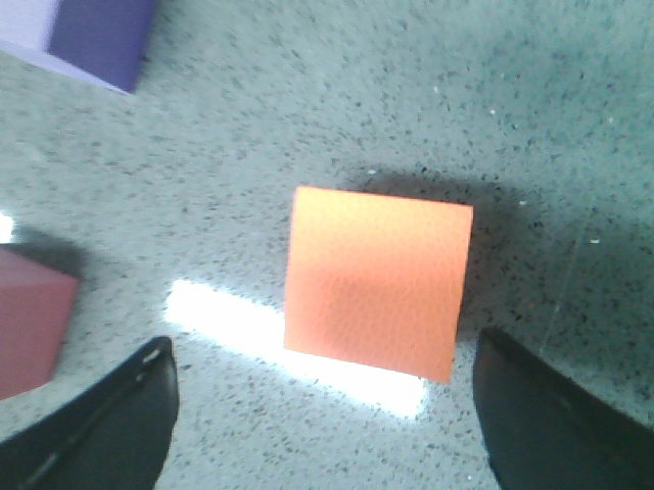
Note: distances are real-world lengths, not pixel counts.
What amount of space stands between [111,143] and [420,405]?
196 millimetres

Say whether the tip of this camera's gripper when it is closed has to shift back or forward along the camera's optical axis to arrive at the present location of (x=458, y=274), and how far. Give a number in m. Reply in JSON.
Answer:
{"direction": "forward", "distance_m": 0.050}

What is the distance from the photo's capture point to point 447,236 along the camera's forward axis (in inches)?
6.57

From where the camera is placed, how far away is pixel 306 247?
177 millimetres

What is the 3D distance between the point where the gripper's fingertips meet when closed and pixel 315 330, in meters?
0.061

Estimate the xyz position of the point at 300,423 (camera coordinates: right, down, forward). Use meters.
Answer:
(-0.011, 0.089, 0.238)

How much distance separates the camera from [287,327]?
0.180 m

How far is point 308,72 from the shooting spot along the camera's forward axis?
0.784 feet

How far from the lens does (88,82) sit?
25.3cm

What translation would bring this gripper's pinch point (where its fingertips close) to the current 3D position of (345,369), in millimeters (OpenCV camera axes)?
(7, 31, 117)

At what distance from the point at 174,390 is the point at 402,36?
186mm

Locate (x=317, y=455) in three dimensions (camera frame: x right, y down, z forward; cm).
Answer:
(-0.3, 10.4, 23.6)

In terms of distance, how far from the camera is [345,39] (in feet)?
0.773

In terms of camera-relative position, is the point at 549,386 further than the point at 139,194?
No

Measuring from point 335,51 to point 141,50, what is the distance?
3.82 inches

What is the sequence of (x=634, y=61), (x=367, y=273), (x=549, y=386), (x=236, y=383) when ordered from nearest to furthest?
(x=549, y=386)
(x=367, y=273)
(x=634, y=61)
(x=236, y=383)

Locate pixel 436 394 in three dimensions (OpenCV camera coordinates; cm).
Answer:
(5.1, 7.2, 22.6)

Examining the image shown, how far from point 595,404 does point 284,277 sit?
0.561ft

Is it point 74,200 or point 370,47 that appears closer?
point 370,47

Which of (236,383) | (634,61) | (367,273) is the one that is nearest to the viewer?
(367,273)

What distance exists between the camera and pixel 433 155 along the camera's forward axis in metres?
0.228

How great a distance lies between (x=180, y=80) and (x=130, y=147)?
4.2 centimetres

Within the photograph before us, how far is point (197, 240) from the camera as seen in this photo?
0.816ft

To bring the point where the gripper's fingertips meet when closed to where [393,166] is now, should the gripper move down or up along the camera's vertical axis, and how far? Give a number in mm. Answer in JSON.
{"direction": "up", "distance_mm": 62}

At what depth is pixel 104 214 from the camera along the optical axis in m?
0.257

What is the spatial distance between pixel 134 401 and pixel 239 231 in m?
0.159

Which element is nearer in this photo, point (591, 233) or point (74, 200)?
point (591, 233)
